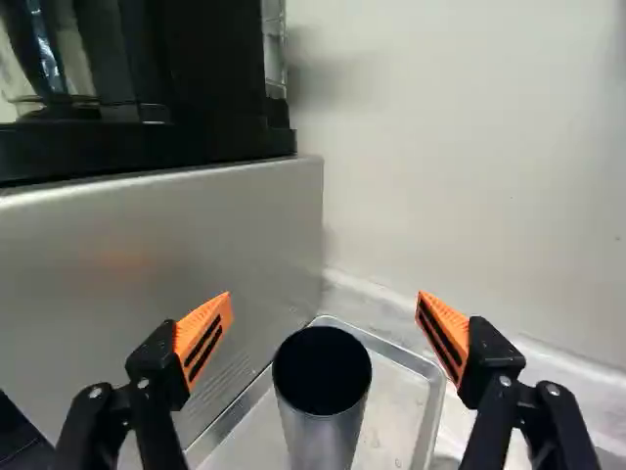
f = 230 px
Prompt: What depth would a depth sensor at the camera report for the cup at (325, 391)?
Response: 10.5 inches

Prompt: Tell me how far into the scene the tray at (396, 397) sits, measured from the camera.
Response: 13.7 inches

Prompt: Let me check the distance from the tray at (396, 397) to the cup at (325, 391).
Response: 5.8 inches

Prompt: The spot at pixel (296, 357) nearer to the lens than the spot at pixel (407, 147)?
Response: yes

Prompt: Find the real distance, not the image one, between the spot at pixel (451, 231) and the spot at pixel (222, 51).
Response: 13.9 inches

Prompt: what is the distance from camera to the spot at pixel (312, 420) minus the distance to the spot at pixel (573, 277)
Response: -4.7 inches

